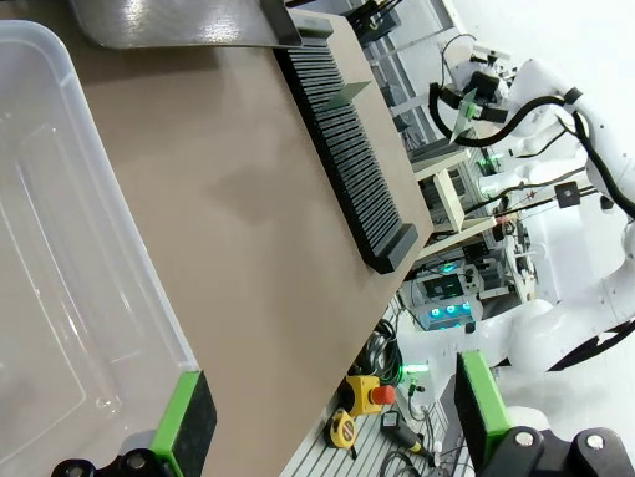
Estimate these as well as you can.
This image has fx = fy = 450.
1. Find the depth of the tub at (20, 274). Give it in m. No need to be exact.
0.30 metres
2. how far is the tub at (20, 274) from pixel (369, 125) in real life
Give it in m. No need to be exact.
0.80 metres
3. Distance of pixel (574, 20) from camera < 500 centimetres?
Yes
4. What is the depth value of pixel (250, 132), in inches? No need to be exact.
24 inches
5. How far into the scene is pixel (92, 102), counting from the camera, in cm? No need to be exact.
40 centimetres
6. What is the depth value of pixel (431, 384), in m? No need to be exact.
1.03 metres
